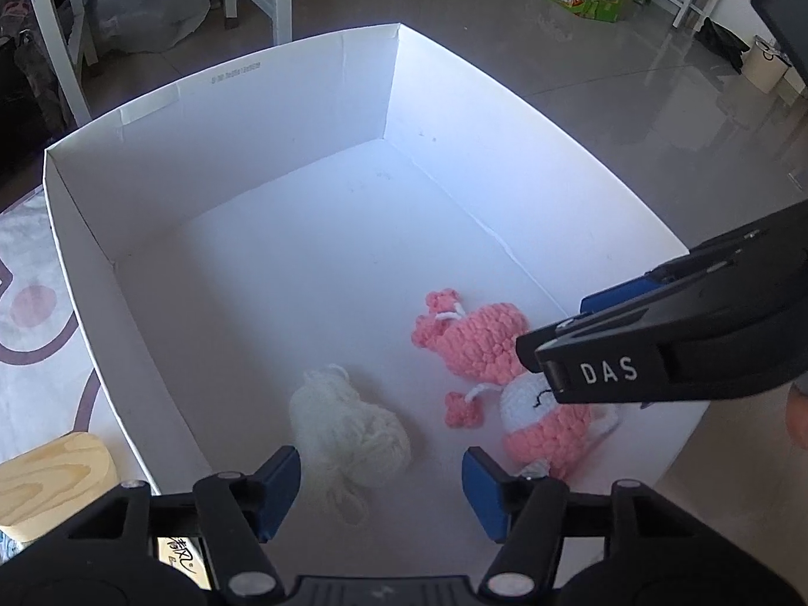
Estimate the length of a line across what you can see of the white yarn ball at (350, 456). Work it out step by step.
Actual span ≈ 6.2 cm
Opposite edges: (289, 403), (383, 485)
Apparent span = sqrt((383 - 289)^2 + (485 - 403)^2) = 125 px
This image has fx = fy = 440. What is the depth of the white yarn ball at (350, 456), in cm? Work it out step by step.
Depth = focal length * actual span / apparent span = 440 * 6.2 / 125 = 21.8 cm
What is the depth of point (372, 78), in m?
0.29
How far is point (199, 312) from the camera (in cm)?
26.8
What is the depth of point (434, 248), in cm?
30.9
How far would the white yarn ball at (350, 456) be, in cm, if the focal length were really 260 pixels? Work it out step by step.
Depth = focal length * actual span / apparent span = 260 * 6.2 / 125 = 12.9 cm
